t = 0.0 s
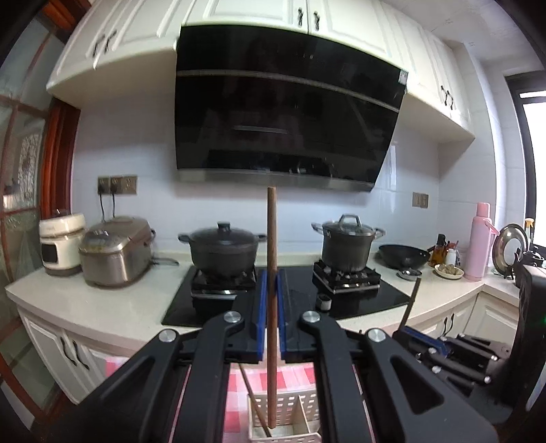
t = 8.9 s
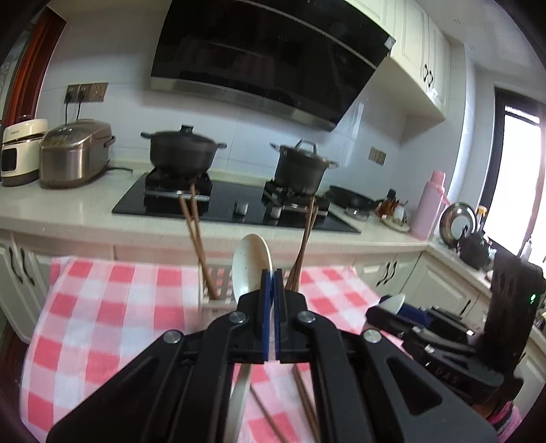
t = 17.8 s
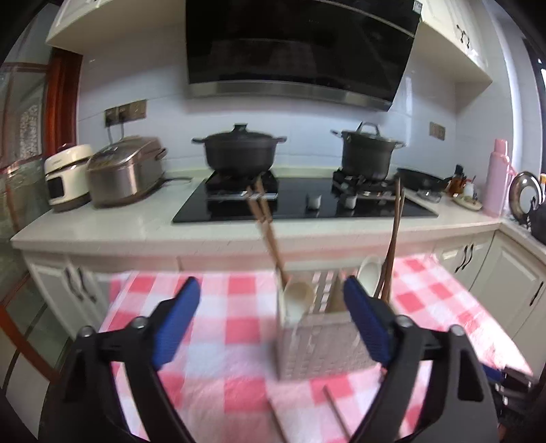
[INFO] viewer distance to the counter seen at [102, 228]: 41.3 centimeters.
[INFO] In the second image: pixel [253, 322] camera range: 8.2 centimeters.
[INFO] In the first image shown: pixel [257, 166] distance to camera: 82.0 centimeters.
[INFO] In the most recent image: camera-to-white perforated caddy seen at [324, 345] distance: 17.9 centimeters.
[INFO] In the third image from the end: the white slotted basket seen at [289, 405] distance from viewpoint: 23.2 centimeters.
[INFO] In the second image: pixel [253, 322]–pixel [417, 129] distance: 169.4 centimeters.
